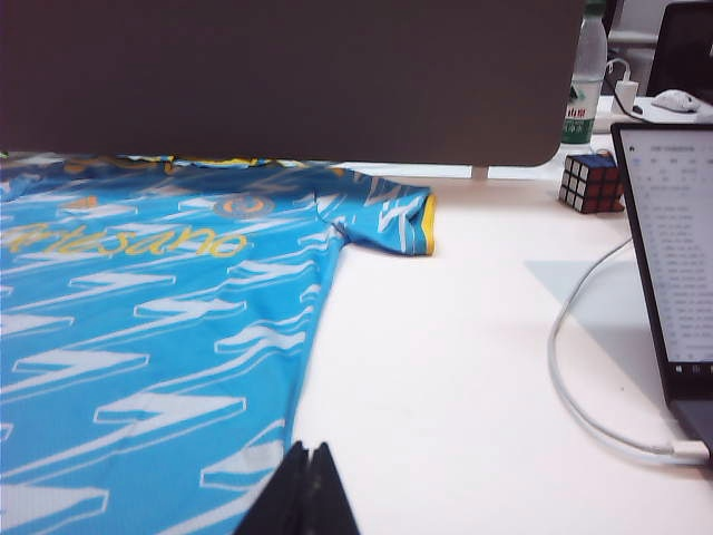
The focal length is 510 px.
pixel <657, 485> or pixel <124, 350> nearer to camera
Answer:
Closer: pixel <657, 485>
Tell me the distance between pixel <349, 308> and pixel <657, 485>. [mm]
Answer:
About 247 millimetres.
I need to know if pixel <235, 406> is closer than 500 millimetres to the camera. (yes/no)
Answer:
Yes.
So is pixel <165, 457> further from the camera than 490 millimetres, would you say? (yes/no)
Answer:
No.
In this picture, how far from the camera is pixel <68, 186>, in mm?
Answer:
Roughly 699 millimetres from the viewpoint.
